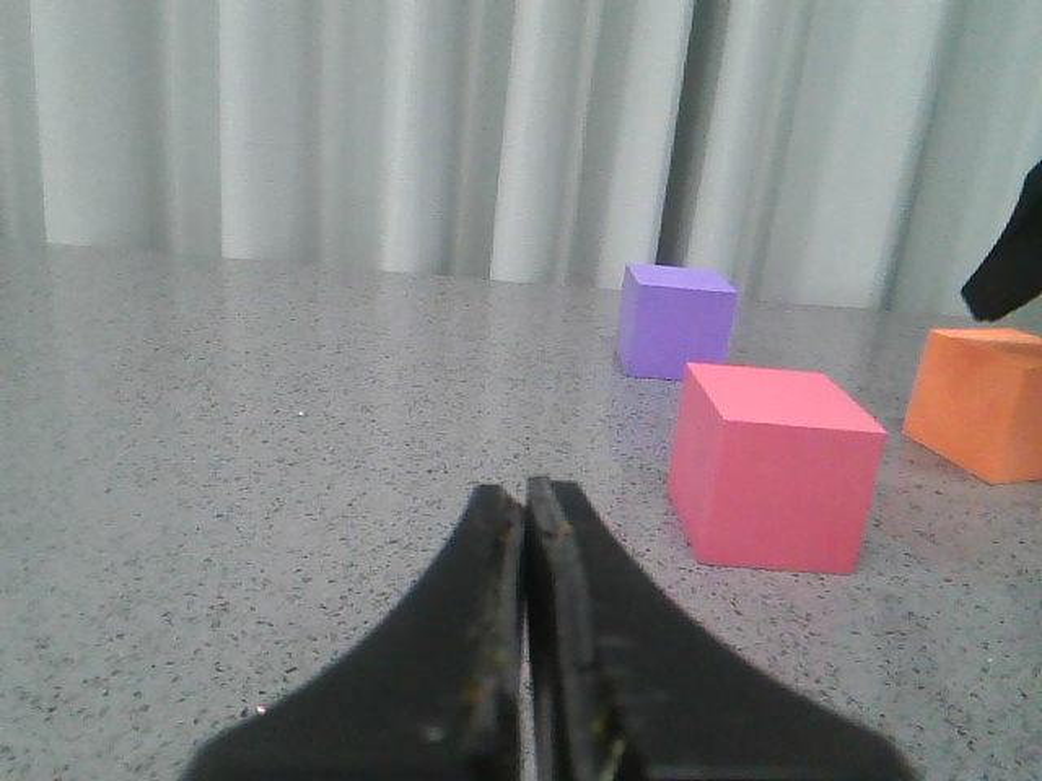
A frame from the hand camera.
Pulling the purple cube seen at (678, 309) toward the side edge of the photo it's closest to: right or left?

right

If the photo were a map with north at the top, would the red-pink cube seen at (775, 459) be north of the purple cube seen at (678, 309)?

no

